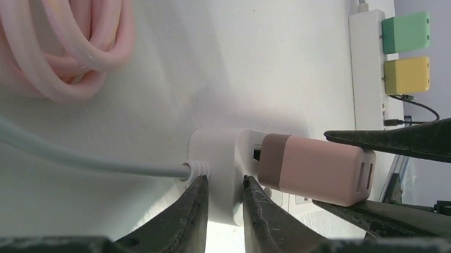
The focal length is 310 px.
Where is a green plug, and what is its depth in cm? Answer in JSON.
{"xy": [406, 28], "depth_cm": 34.7}
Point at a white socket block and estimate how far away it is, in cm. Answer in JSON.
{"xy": [222, 146], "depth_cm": 14.7}
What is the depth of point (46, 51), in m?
0.102
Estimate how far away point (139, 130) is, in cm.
13.7
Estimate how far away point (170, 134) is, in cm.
15.1
